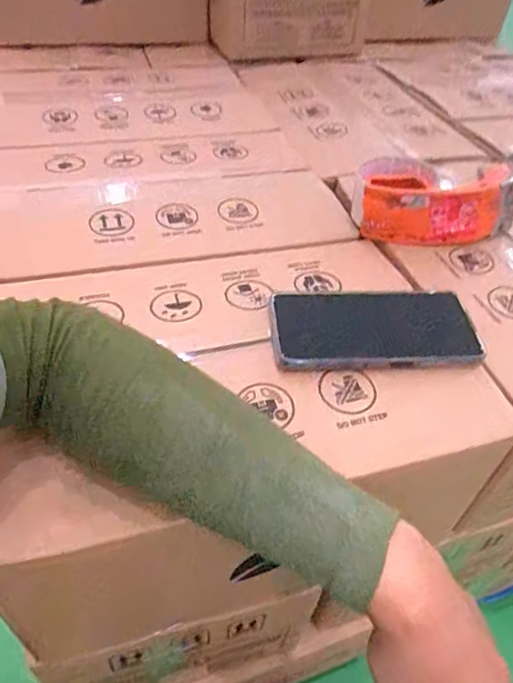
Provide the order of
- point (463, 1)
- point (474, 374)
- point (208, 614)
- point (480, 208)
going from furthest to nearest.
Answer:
1. point (463, 1)
2. point (480, 208)
3. point (208, 614)
4. point (474, 374)

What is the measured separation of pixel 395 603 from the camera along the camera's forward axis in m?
0.266

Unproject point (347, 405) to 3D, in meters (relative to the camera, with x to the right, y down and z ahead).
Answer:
(0.066, 0.046, 0.375)

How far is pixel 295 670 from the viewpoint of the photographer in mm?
613

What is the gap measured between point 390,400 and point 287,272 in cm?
16.2

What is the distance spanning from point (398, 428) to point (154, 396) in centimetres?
17.6

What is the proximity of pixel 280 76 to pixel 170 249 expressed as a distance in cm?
47.9

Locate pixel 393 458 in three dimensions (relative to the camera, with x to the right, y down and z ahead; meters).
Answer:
(0.093, 0.079, 0.352)

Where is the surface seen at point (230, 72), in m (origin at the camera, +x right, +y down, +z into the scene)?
(-0.041, -0.426, 0.810)

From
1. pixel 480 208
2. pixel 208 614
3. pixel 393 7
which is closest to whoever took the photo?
pixel 208 614

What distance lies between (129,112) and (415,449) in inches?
22.86

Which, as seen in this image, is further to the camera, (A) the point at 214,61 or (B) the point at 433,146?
(A) the point at 214,61

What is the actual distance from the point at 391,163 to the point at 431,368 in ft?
0.866

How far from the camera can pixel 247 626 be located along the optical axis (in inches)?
19.07

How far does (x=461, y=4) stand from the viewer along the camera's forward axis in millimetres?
1018

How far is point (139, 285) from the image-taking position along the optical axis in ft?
1.504

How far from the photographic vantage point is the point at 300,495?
10.89 inches

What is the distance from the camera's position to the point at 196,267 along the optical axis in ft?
1.585

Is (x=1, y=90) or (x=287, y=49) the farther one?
(x=287, y=49)

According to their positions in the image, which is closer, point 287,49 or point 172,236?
point 172,236

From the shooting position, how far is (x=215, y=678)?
559 millimetres

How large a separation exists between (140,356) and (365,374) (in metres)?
0.174

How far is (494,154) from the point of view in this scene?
2.220 feet
